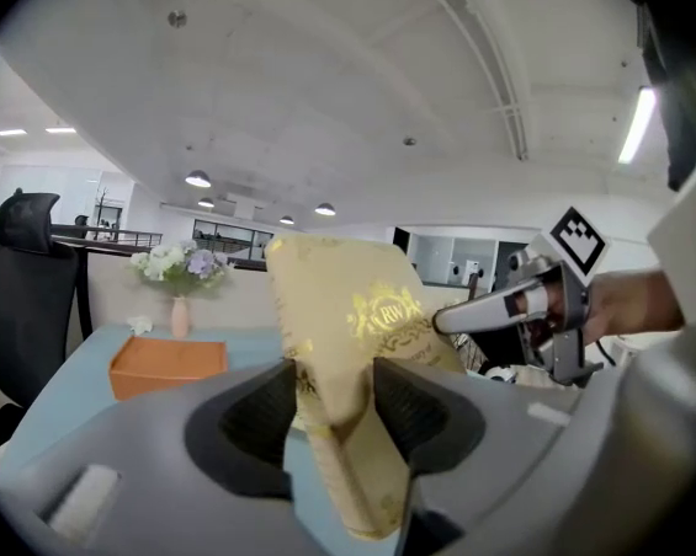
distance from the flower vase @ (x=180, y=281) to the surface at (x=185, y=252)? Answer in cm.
9.2 cm.
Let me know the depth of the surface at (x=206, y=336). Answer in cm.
51.7 cm.
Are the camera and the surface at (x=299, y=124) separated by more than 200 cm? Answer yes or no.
Yes.
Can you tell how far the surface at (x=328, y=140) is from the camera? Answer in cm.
312.9 cm.
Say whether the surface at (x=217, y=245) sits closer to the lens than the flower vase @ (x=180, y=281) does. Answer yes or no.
No.
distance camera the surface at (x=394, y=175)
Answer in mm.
4079 mm.
